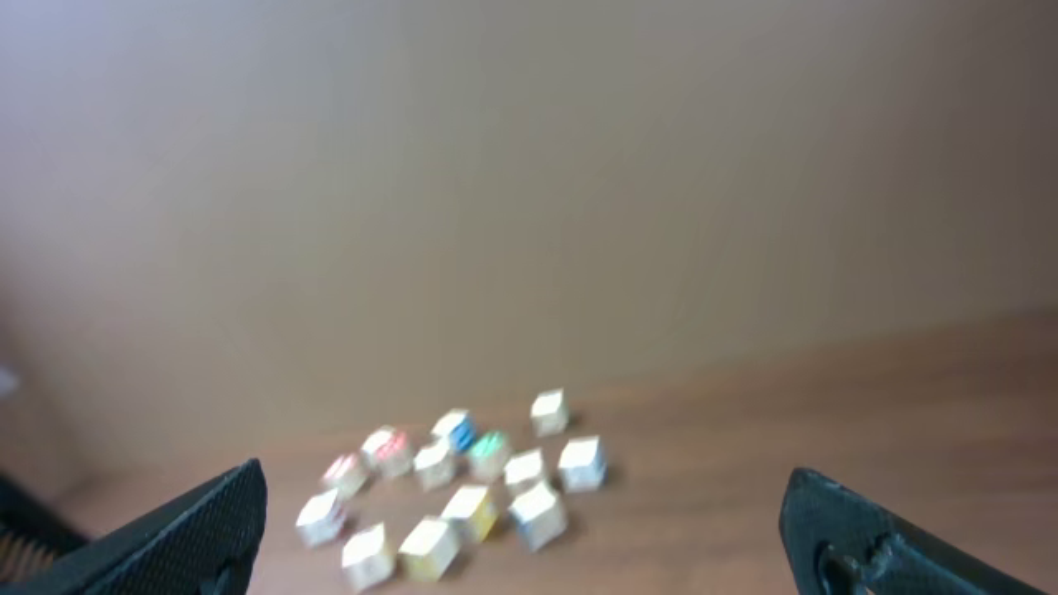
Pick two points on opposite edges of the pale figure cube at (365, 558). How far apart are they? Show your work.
Actual size ≈ 4.0 cm
Endpoints: (343, 569), (391, 547)
Size in pixels = sqrt((391 - 343)^2 + (569 - 547)^2) = 53 px
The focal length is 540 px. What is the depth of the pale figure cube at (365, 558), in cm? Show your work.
Distance from the camera = focal length * actual size / size in pixels = 540 * 4.0 / 53 = 40.8 cm
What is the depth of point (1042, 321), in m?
0.496
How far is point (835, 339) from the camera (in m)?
0.580
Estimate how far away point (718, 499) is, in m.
0.409
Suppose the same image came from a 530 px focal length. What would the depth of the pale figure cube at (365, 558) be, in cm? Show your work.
Distance from the camera = focal length * actual size / size in pixels = 530 * 4.0 / 53 = 40.0 cm
